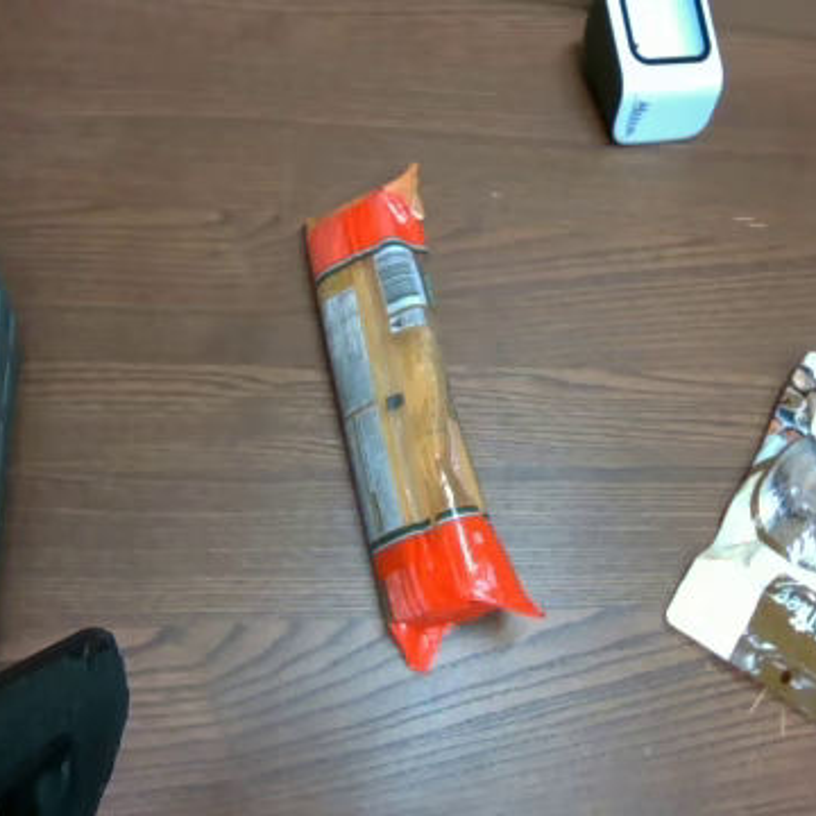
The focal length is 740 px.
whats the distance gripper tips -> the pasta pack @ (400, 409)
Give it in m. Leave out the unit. 0.342
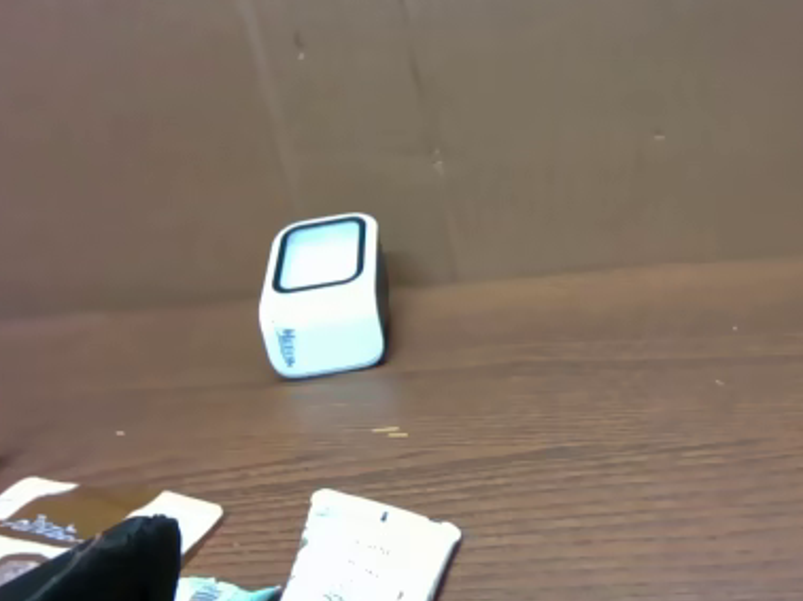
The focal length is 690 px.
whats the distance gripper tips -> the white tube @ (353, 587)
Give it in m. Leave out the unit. 0.224
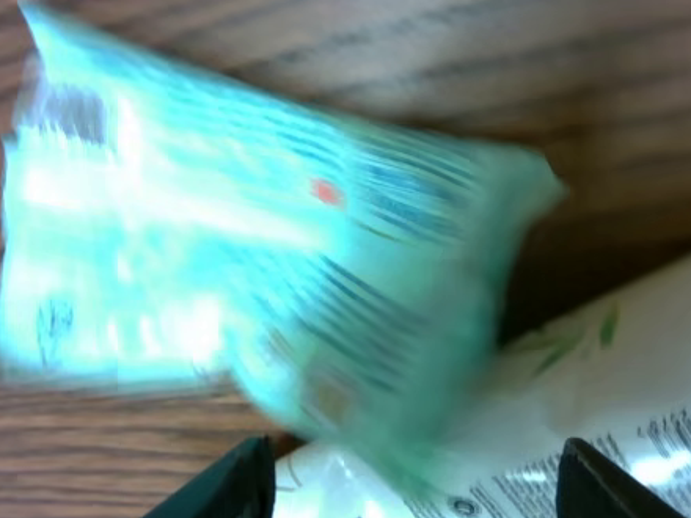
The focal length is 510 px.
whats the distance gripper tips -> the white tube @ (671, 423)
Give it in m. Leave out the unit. 0.052
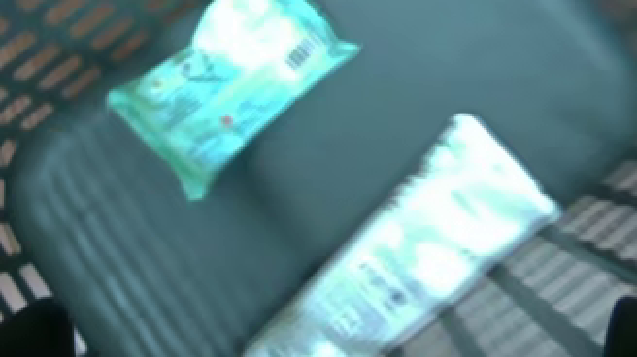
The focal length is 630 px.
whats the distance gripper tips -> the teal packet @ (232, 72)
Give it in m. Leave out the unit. 0.281
